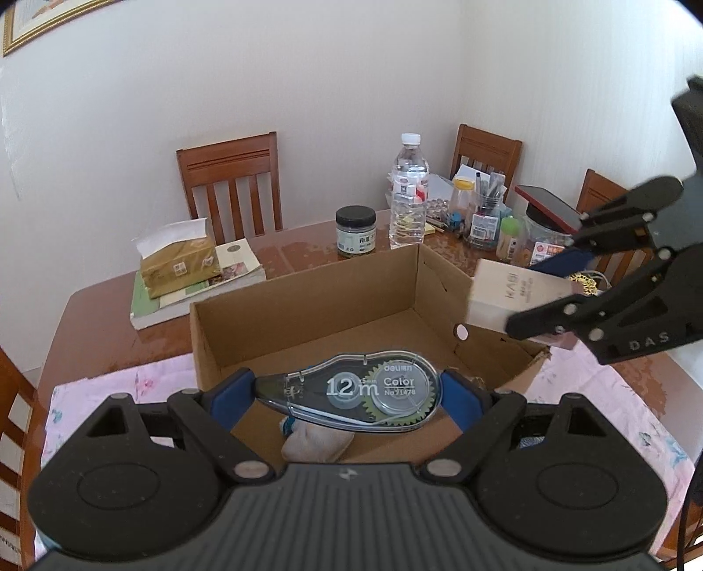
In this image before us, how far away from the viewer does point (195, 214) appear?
1122 millimetres

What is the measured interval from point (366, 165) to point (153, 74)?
3.199 feet

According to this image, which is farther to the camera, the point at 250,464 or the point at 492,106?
the point at 492,106

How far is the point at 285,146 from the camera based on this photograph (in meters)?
1.184

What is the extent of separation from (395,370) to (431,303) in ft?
1.001

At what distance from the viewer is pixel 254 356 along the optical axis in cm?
38.9

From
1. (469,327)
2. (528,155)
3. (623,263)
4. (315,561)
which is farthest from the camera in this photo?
(528,155)

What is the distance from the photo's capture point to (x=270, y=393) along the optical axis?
0.127m

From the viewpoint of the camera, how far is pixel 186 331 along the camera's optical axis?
435mm

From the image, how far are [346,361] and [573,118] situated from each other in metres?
1.288

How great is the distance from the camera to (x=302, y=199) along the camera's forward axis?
133.3 cm

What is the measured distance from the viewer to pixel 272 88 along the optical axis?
1035 mm

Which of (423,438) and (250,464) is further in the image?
(423,438)

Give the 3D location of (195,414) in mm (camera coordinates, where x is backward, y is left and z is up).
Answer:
(-78, 41, -32)

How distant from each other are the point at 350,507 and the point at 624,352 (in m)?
0.140

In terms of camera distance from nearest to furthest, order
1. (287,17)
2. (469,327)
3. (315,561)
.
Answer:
(315,561)
(469,327)
(287,17)

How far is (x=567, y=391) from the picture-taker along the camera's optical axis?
328 mm

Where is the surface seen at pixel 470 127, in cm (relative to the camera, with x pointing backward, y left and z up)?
(-132.1, -57.7, 79.3)

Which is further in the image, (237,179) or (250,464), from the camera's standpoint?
(237,179)

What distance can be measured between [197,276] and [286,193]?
90.0 cm

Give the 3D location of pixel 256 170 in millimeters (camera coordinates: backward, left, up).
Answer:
(-1142, 344, 473)

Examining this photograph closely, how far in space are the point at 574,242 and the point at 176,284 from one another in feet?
1.690

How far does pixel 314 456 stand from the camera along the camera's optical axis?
263 mm
